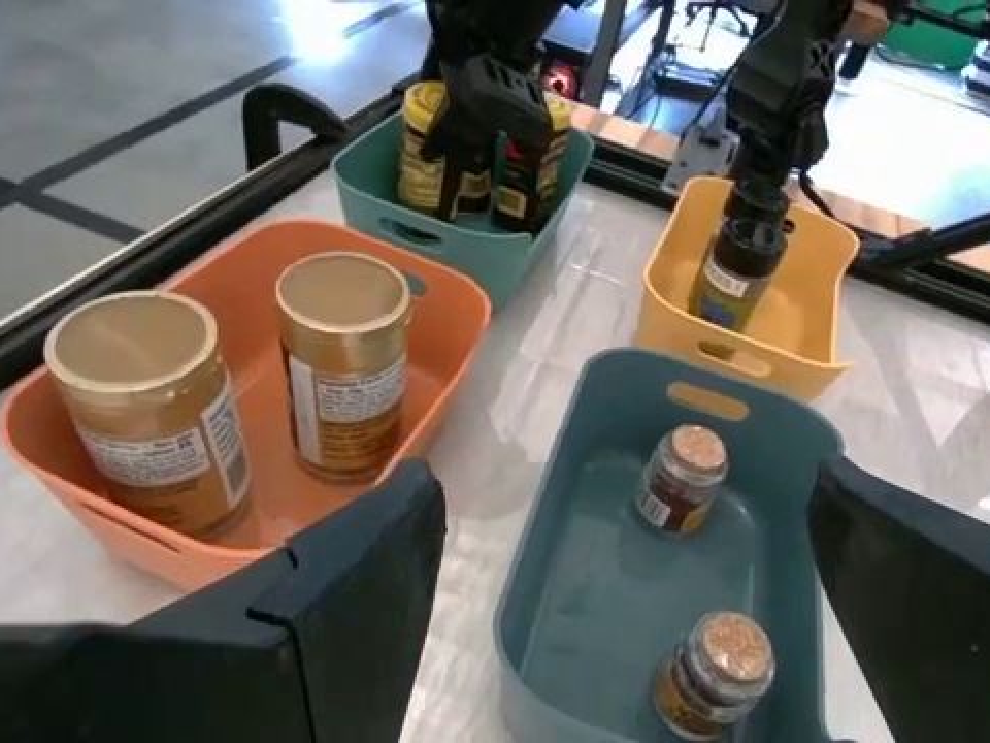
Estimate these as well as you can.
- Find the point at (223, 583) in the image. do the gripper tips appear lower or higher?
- higher
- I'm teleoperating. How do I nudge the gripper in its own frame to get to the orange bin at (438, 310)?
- left 8.5 centimetres, down 4.2 centimetres, forward 28.8 centimetres
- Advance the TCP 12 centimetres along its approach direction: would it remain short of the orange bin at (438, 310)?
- yes
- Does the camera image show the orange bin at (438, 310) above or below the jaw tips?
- above
